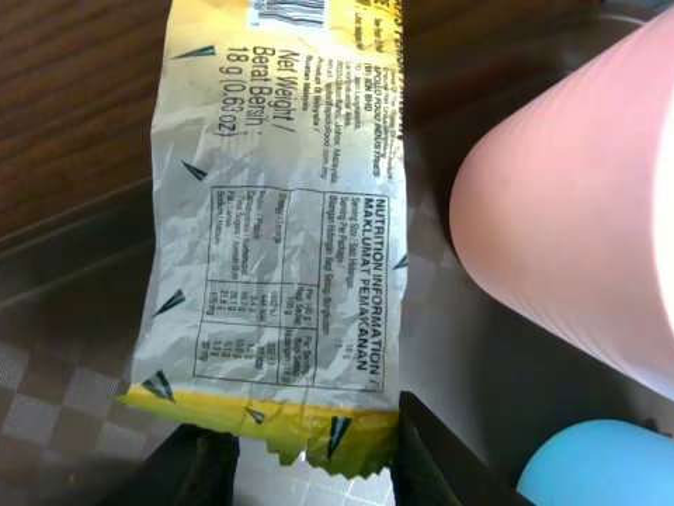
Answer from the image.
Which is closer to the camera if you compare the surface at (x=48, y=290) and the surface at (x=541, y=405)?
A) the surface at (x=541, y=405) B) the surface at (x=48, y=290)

B

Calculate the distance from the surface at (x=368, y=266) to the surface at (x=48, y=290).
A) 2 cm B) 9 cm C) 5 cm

B

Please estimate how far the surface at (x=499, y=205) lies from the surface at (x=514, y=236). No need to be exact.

1 cm.

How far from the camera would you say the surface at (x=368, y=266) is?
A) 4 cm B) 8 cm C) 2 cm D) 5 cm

B

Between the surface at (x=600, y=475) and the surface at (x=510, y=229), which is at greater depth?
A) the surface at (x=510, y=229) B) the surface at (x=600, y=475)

B

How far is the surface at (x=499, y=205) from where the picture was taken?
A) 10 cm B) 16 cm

A

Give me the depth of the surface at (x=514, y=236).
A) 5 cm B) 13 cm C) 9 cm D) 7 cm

C

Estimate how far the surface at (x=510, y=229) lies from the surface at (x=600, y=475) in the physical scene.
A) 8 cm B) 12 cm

A

